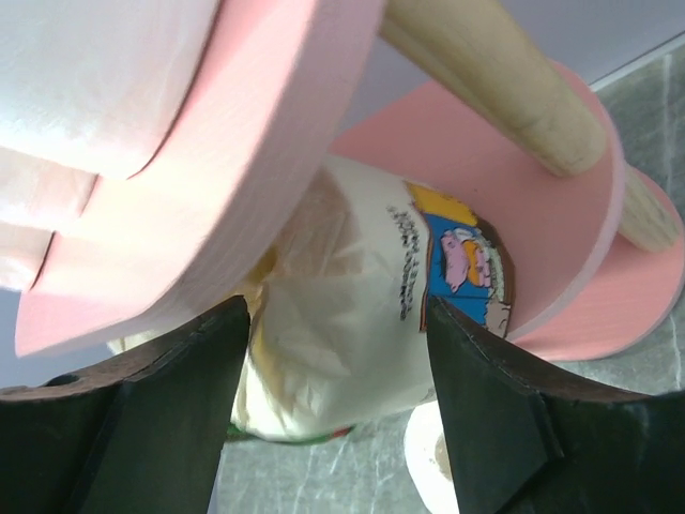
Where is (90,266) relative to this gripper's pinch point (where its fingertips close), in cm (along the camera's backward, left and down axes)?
(-2.2, 10.2, -1.4)

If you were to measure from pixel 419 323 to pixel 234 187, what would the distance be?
9.7cm

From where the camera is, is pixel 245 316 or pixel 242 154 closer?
pixel 242 154

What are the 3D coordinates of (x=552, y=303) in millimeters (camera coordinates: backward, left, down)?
(-197, -95, 23)

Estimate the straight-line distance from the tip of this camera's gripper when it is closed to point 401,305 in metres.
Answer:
0.024

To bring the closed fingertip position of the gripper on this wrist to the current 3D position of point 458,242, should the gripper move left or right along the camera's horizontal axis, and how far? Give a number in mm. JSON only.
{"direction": "right", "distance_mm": 52}

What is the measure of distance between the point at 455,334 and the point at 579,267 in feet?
0.379

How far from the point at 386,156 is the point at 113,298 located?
211 millimetres

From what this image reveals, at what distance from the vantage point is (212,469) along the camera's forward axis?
0.112m

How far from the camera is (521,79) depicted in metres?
0.141

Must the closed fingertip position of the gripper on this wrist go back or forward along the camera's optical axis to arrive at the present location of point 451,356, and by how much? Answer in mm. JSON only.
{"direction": "back", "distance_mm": 39}

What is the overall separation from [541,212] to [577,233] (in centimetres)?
2.1

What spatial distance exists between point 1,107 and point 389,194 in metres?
0.120

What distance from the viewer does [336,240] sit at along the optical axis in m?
0.142

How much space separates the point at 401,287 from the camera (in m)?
0.153

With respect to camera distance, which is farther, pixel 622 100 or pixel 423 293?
pixel 622 100

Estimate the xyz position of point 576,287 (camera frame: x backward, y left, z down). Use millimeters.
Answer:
(-196, -106, 15)

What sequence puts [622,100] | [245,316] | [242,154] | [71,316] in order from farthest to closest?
1. [622,100]
2. [71,316]
3. [245,316]
4. [242,154]

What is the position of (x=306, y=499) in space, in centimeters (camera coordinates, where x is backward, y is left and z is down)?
(-56.7, 6.0, 33.2)

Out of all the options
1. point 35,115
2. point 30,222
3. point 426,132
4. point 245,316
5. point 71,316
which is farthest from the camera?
point 426,132

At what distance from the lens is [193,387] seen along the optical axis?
98 mm

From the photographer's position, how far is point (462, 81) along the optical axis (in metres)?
0.136

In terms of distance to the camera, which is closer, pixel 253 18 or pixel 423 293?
pixel 253 18

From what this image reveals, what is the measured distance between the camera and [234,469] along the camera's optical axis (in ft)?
2.320

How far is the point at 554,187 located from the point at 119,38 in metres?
0.190

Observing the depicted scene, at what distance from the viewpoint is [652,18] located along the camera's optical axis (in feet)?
1.131

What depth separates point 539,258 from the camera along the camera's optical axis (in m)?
0.205
